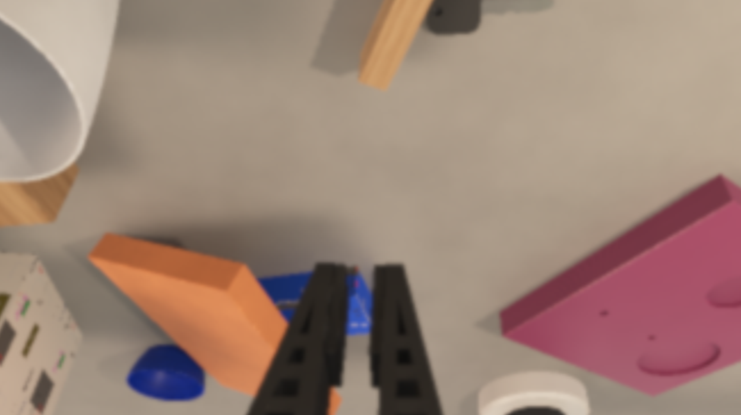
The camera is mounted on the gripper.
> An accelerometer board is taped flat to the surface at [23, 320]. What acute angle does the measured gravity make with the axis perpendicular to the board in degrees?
90
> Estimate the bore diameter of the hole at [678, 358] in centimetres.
5.5
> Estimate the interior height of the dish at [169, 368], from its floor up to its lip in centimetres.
2.0
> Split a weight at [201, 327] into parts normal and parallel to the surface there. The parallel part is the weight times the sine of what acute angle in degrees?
22
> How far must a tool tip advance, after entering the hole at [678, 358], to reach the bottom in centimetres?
0.4
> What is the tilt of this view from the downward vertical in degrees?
49
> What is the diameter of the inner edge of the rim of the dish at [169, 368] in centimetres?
5.4
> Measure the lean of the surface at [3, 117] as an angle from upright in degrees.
8
